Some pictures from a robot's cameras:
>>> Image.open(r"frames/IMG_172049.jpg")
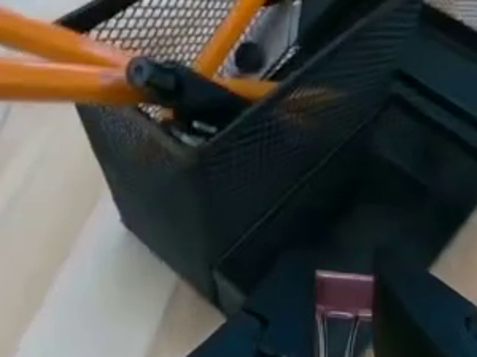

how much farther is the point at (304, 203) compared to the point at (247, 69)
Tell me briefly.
Just about 41 millimeters.
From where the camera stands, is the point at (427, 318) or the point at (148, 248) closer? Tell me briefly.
The point at (427, 318) is closer to the camera.
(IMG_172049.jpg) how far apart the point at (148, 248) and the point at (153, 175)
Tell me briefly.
Best guess: 62 millimeters.
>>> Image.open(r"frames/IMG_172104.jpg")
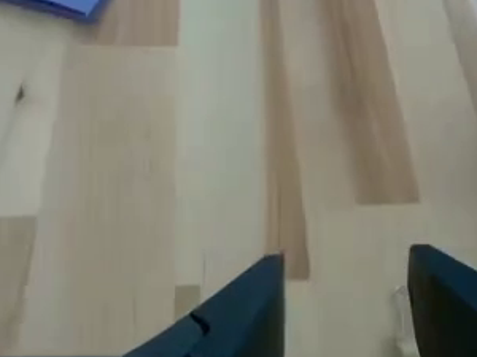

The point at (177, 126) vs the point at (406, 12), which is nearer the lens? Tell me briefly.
The point at (177, 126) is the nearer one.
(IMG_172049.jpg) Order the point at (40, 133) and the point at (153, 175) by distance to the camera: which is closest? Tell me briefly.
Going with the point at (153, 175).
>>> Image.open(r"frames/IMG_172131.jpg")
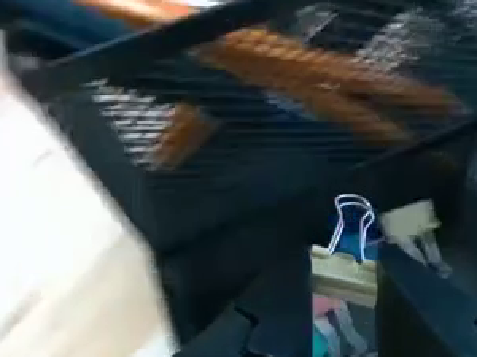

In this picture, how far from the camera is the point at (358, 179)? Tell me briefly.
Its depth is about 151 millimeters.
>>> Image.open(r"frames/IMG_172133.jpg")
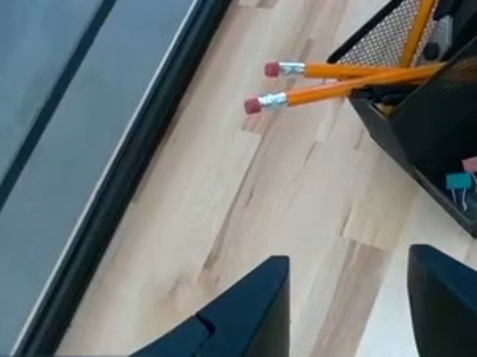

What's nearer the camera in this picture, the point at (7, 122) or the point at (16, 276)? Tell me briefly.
Looks like the point at (16, 276).
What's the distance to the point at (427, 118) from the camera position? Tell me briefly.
278 millimeters from the camera.
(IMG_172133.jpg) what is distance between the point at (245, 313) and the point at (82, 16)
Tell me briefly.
Close to 2202 millimeters.
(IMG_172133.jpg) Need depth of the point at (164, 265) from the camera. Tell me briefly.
406 millimeters or so.
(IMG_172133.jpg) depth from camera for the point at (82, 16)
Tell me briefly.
It's about 2090 millimeters away.
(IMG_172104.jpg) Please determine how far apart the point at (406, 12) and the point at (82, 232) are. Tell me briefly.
Straight line: 166 millimeters.
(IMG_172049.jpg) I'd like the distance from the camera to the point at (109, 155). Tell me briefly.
Close to 162 millimeters.
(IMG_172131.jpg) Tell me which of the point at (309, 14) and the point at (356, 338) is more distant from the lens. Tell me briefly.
That's the point at (356, 338).
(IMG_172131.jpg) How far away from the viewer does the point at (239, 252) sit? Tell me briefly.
151 millimeters.
